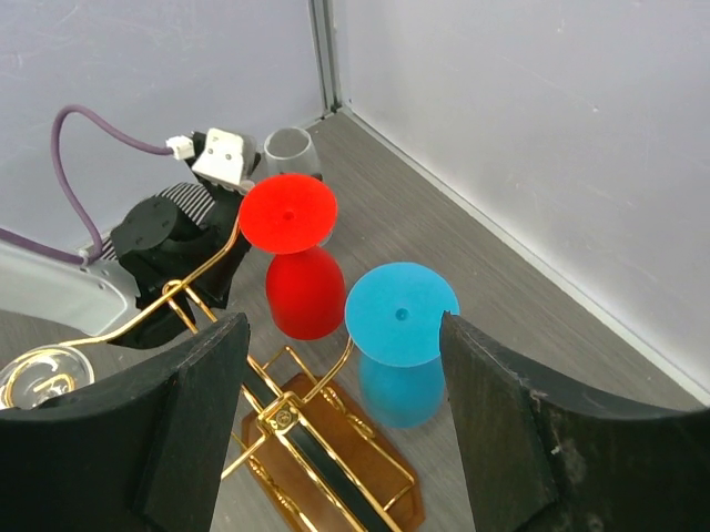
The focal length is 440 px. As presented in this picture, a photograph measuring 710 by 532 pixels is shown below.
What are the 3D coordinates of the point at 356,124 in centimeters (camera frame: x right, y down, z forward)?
(1.4, -27.2, 81.0)

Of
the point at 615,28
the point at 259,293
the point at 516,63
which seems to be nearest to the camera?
the point at 615,28

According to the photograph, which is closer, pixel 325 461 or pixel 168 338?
pixel 325 461

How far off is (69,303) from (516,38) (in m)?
0.521

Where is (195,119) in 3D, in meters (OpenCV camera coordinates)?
(-0.259, -0.257, 0.732)

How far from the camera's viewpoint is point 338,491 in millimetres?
230

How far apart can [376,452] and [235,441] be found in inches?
6.60

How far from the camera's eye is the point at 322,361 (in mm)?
561

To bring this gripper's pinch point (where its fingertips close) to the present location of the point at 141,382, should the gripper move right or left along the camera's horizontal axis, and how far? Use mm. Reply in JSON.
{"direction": "left", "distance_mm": 39}

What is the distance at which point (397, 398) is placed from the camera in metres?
0.353

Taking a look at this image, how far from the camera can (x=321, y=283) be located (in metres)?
0.401

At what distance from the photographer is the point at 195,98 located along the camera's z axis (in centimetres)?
70.8

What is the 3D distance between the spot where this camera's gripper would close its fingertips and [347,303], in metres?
0.144

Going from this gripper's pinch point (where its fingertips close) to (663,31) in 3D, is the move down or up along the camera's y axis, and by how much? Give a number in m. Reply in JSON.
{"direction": "up", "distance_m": 0.218}

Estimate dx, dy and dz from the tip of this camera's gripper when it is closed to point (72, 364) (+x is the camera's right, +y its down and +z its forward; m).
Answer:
(-0.178, 0.043, 0.132)

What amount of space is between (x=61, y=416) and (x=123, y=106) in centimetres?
71.1

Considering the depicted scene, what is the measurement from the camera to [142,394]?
79 millimetres

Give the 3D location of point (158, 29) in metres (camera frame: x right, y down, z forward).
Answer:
(-0.269, -0.340, 0.607)

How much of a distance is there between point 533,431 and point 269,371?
51.1 cm

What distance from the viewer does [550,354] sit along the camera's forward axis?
542 millimetres

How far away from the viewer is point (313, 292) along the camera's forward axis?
1.309 ft

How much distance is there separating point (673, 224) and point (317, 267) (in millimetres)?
366

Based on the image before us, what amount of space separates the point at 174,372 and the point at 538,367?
7.9cm

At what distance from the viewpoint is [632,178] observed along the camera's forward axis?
451mm

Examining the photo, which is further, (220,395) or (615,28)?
(615,28)

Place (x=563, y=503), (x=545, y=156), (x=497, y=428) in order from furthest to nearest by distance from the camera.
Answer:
(x=545, y=156) > (x=497, y=428) > (x=563, y=503)

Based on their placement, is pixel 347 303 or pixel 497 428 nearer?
pixel 497 428
